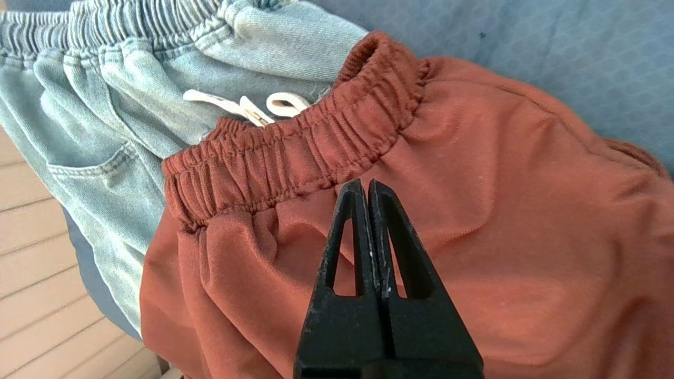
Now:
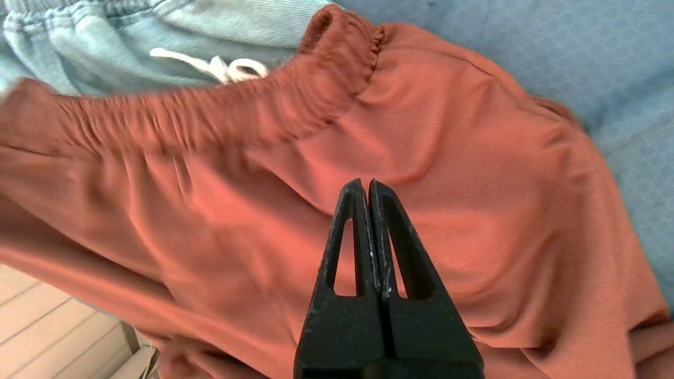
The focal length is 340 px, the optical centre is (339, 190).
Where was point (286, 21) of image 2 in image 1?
[324, 54]
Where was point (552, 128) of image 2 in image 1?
[632, 176]
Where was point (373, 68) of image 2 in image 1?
[419, 101]
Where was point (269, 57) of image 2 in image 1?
[307, 91]
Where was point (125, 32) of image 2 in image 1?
[169, 65]
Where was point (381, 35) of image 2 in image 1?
[426, 68]
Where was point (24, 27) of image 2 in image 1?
[81, 61]
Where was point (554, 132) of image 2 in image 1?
[634, 181]
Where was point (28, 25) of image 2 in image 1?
[85, 59]
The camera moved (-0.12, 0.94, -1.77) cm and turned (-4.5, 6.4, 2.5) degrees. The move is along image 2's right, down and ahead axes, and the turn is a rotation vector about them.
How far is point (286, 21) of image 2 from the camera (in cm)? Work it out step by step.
In image 1: (324, 54)
Lens distortion: small
Corrected for the turn = (324, 54) rotated by (4.5, -6.4, -2.5) degrees = (278, 22)
Shift in x = 278 - 286 = -8 px, too small to triangulate
Depth by eye ≈ 20.8 cm
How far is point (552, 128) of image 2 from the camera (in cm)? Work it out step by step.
In image 1: (632, 176)
Lens distortion: small
Corrected for the turn = (632, 176) rotated by (4.5, -6.4, -2.5) degrees = (572, 140)
Shift in x = 572 - 552 = 20 px
Pixels from centre = 572 - 339 = 233 px
Depth = (focal length · move right - pixels from centre · move ahead) / shift = (340 · (-0.12) - 233 · (-1.77)) / 20 = (-40.8 - (-412.41)) / 20 = 371.61 / 20 = 18.6 cm
